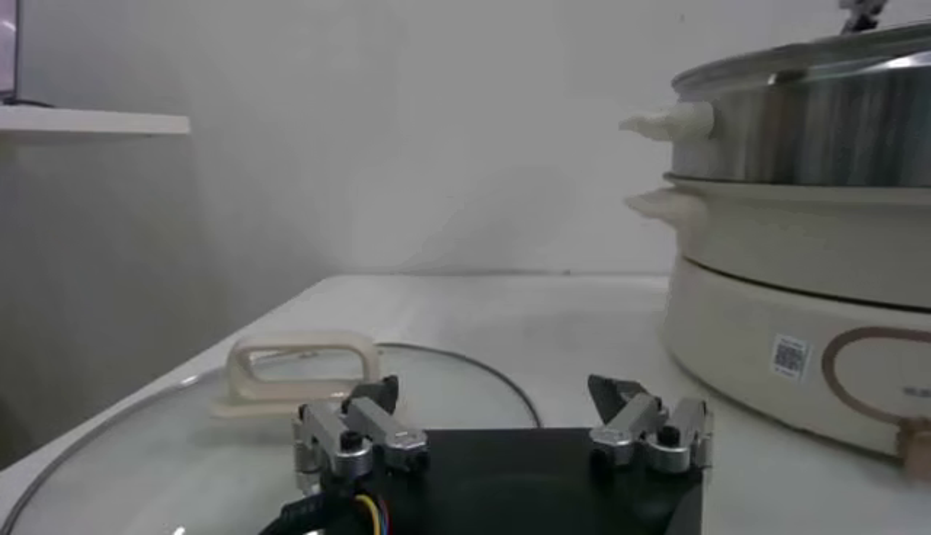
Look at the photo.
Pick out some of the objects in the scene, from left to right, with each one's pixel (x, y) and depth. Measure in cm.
1. white wall shelf: [22, 124], 33.6 cm
2. glass pot lid: [163, 464], 27.4 cm
3. white electric cooker: [797, 202], 25.7 cm
4. metal steamer pot: [806, 167], 24.8 cm
5. glass pot lid: [848, 54], 22.9 cm

